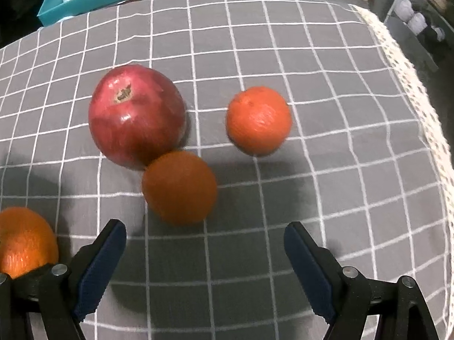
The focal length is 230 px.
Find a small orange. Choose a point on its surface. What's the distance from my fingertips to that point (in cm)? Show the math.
Where the fingertips would meet: pixel (205, 226), depth ≈ 12.9 cm
Small orange: pixel (179, 185), depth ≈ 12.4 cm
Forward = object depth - fingertip depth = 12.4 - 12.9 = -0.5 cm
Right of the fingertips ≈ -1.4 cm
Down from the fingertips ≈ -2.4 cm
Straight-line distance = √(forward² + right² + down²) = √((-0.5)² + (-1.4)² + (-2.4)²) = 2.8 cm
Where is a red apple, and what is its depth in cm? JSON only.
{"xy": [137, 111], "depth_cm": 12.2}
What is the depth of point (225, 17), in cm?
20.3
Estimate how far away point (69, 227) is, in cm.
15.3
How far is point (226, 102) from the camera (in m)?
0.18
